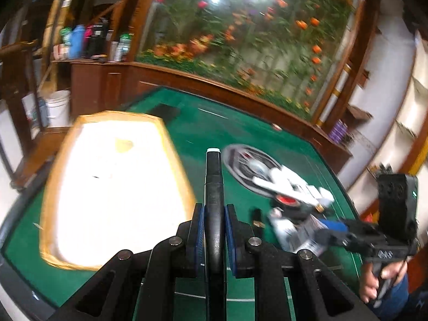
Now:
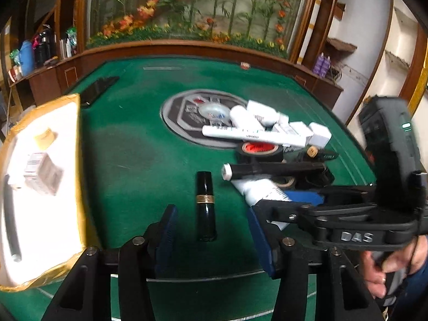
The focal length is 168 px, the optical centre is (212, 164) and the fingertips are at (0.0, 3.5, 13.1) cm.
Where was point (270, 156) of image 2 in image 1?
[293, 206]
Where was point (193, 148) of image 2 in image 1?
[246, 191]
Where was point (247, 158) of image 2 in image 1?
[279, 205]
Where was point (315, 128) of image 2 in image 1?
[323, 192]
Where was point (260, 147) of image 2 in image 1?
[286, 199]
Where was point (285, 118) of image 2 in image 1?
[304, 182]
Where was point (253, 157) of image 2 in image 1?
[284, 205]
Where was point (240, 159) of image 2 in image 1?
[273, 205]
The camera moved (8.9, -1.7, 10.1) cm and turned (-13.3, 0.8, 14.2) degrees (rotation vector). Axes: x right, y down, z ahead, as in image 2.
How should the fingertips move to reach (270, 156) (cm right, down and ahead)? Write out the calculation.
Match in image 1: (293, 206)
Lens distortion: too large to triangulate
Depth by eye ≈ 18.5 cm
Right of the camera ≈ 6.7 cm
Down from the camera ≈ -1.0 cm
Offset = (right, down, depth) − fingertips = (6.7, -1.0, 18.5) − (0.0, 3.5, 13.1) = (6.7, -4.5, 5.4) cm
Would closing now pinch that exact spot? no
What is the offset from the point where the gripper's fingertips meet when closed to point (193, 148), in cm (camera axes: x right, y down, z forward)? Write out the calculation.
Match in image 1: (246, 191)
Lens distortion: small
Without the rotation = (246, 191) rotated by (13.3, -0.8, -14.2) degrees = (244, 143)
Disparity in x = 244 − 193 = 51 px
Pixels from centre = 244 − 212 = 32 px
Depth = (focal length × move right − pixels from centre × move ahead) ÷ disparity = (168 × 8.9 − 32 × 10.1) ÷ 51 = (1495.2 − 323.2) ÷ 51 = 1172 ÷ 51 = 23.0 cm
Right of the camera = (x − centre x) × depth ÷ focal length = (193 − 212) × 23.0 ÷ 168 = -2.6 cm
Down from the camera = (y − centre y) × depth ÷ focal length = (148 − 164) × 23.0 ÷ 168 = -2.2 cm
Offset = (right, down, depth) − fingertips = (-2.6, -2.2, 23.0) − (0.0, 3.5, 13.1) = (-2.6, -5.7, 9.9) cm
Would closing now pinch that exact spot? no
